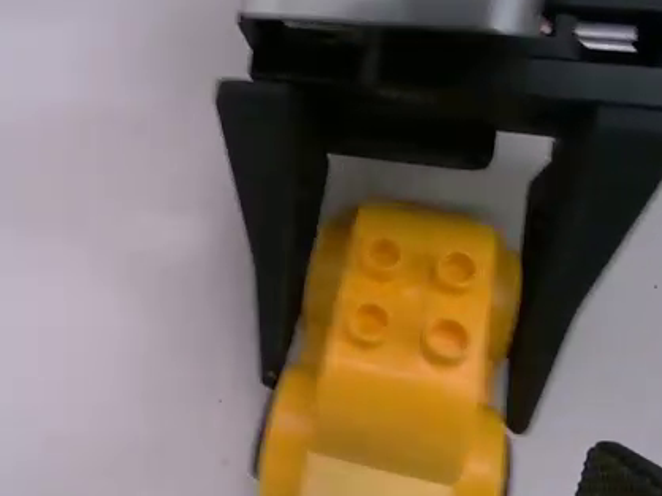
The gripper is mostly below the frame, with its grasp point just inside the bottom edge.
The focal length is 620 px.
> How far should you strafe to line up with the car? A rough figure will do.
Around 3 centimeters right.
